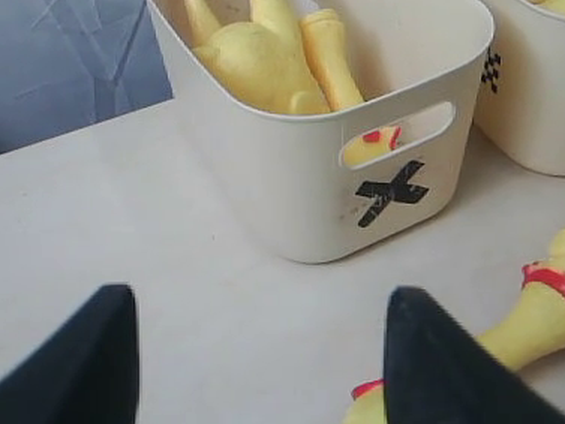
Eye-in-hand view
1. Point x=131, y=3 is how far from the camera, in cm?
around 74.7 centimetres
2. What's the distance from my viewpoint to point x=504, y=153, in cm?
around 58.7 centimetres
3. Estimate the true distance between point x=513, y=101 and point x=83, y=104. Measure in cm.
around 49.2 centimetres
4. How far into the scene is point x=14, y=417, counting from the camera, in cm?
around 8.0 centimetres
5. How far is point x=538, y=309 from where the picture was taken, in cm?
around 42.5 centimetres
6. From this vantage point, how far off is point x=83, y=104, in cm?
around 82.9 centimetres
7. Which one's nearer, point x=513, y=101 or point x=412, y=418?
point x=412, y=418
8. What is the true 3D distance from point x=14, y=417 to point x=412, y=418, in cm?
around 5.3 centimetres
